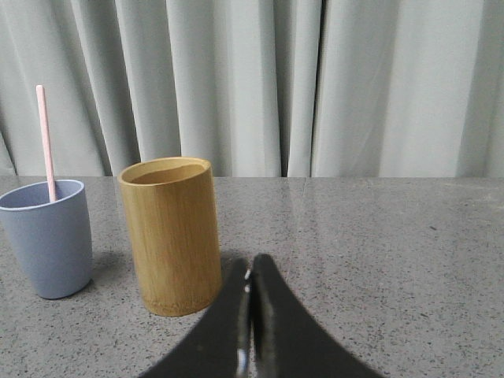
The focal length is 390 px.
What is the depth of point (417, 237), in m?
0.463
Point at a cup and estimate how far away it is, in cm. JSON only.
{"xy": [47, 237], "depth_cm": 35.6}
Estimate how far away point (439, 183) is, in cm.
62.1
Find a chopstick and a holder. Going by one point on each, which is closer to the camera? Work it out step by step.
Chopstick: at (46, 142), depth ≈ 40.3 cm
Holder: at (171, 235), depth ≈ 32.3 cm
Compare the depths: 32.3 < 40.3
Closer to the camera: holder
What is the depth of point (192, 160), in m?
0.378
